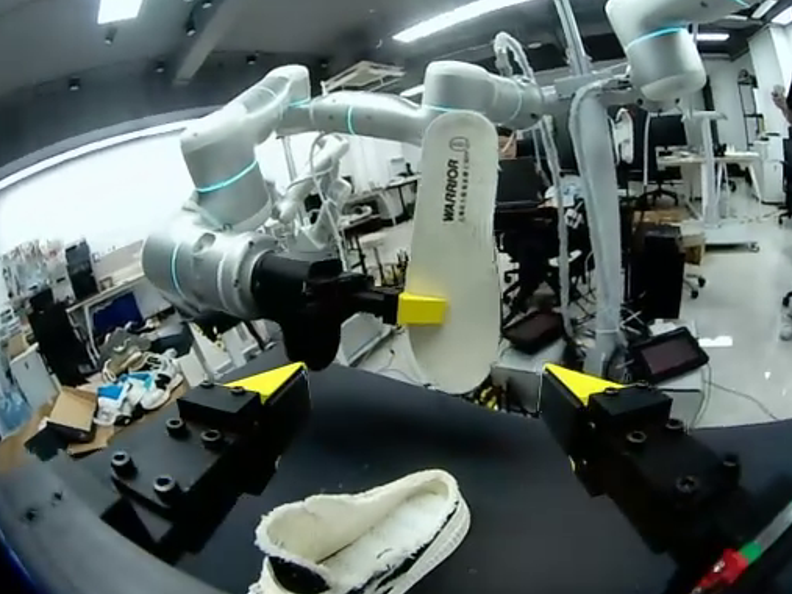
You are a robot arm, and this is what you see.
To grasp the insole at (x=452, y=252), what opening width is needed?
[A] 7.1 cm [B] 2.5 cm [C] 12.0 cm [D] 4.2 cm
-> A
